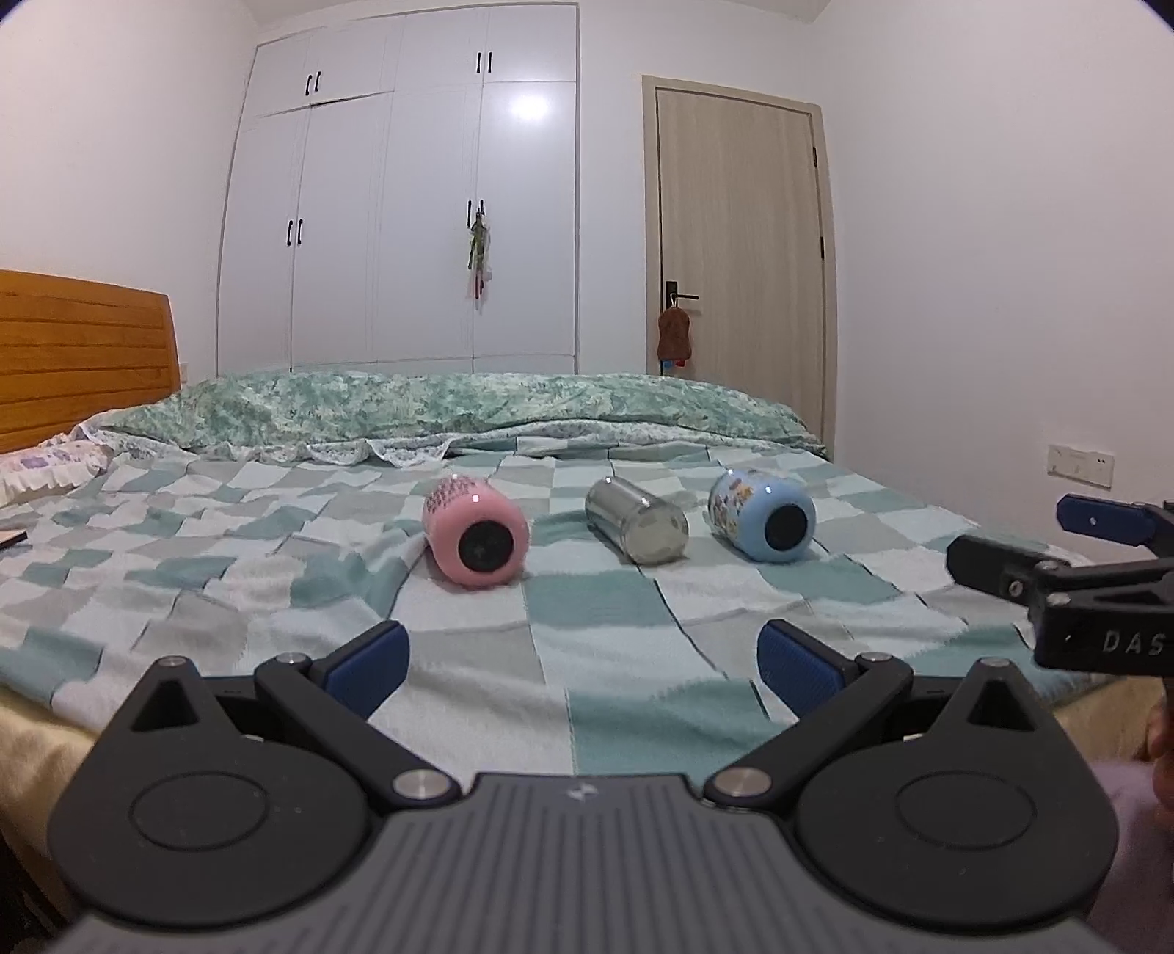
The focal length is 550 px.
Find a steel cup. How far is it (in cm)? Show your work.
Location: (637, 519)
Edges: (621, 552), (650, 493)
Span in the image = √((650 - 621)² + (552 - 493)²) = 66 px
True span ≈ 6.3 cm
Depth = focal length · true span / span in the image = 550 · 6.3 / 66 = 52.5 cm
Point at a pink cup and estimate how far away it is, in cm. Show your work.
Location: (478, 541)
Edges: (443, 574), (502, 495)
Span in the image = √((502 - 443)² + (574 - 495)²) = 99 px
True span ≈ 8.1 cm
Depth = focal length · true span / span in the image = 550 · 8.1 / 99 = 45.0 cm
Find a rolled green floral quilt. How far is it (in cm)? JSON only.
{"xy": [456, 403], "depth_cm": 116.5}
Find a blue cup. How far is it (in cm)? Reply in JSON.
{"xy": [764, 516], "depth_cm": 48.6}
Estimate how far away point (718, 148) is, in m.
2.17
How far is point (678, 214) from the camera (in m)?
2.22
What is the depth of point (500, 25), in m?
1.94
